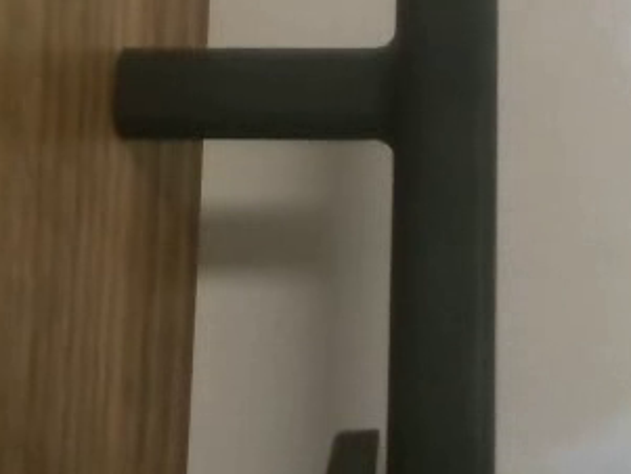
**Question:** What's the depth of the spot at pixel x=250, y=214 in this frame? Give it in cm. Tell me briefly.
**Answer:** 24.8 cm from the camera.

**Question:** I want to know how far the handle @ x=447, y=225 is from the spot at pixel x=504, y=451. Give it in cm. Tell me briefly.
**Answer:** That's roughly 8.7 cm.

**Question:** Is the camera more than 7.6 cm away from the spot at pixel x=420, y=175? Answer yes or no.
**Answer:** Yes.

